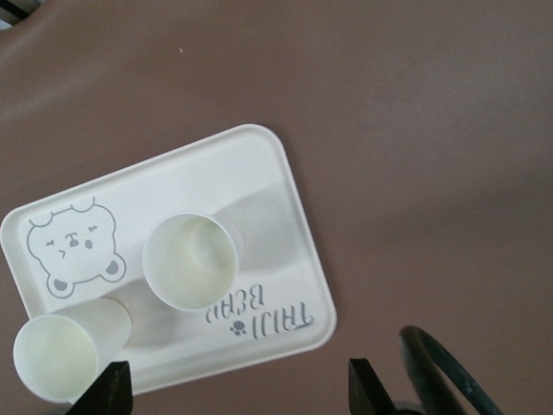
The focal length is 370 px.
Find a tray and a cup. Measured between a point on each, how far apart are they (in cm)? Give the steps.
Tray: at (233, 176), depth ≈ 35.4 cm
Cup: at (63, 348), depth ≈ 34.3 cm
Difference across the image ≈ 22.7 cm
Depth difference = 35.4 − 34.3 = 1.1 cm
Straight-line distance = √(difference across the image² + depth difference²) = √(22.7² + 1.1²) = 22.7 cm
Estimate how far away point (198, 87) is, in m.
0.35
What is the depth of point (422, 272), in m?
0.34
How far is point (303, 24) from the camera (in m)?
0.33
